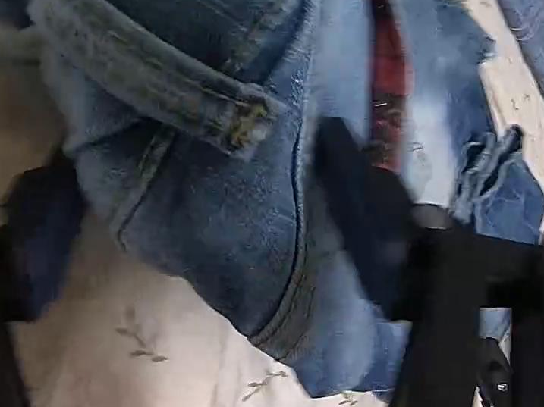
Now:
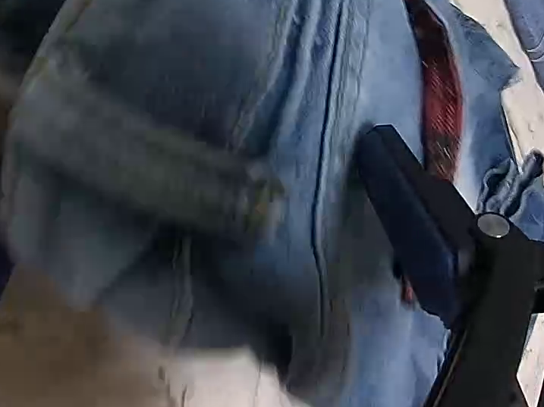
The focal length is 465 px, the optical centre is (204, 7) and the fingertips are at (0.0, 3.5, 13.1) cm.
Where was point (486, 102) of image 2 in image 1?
[461, 74]
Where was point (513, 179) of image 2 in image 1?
[491, 152]
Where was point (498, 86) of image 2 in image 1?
[475, 60]
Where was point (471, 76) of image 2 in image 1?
[445, 48]
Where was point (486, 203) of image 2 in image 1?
[464, 174]
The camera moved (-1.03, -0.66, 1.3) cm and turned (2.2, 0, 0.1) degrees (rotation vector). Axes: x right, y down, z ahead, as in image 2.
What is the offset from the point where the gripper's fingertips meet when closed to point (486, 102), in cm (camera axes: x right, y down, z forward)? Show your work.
Match in image 1: (461, 74)
Lens distortion: too large to triangulate
Estimated depth ≈ 24.4 cm
Right of the camera ≈ 17.4 cm
Down from the camera ≈ 5.9 cm
From the fingertips = (right, down, depth) - fingertips = (17.4, 5.9, 24.4) - (0.0, 3.5, 13.1) = (17.4, 2.4, 11.3) cm
If I closed now, would that point be between the fingertips? no
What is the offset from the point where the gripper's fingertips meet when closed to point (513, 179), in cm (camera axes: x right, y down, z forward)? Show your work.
Match in image 1: (491, 152)
Lens distortion: too large to triangulate
Estimated depth ≈ 25.1 cm
Right of the camera ≈ 21.1 cm
Down from the camera ≈ 11.8 cm
From the fingertips = (right, down, depth) - fingertips = (21.1, 11.8, 25.1) - (0.0, 3.5, 13.1) = (21.1, 8.3, 12.0) cm
If I closed now, would that point be between the fingertips? no
